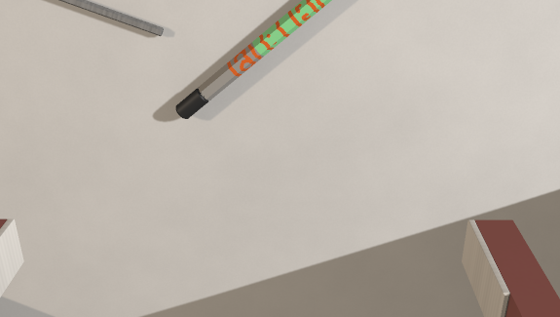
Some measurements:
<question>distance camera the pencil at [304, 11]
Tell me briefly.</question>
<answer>Somewhere near 252 millimetres.</answer>
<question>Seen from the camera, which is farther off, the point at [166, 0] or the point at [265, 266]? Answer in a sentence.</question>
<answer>The point at [265, 266] is the more distant one.</answer>
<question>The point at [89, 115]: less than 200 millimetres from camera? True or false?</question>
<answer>false</answer>
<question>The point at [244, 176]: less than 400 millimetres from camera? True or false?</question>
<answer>true</answer>
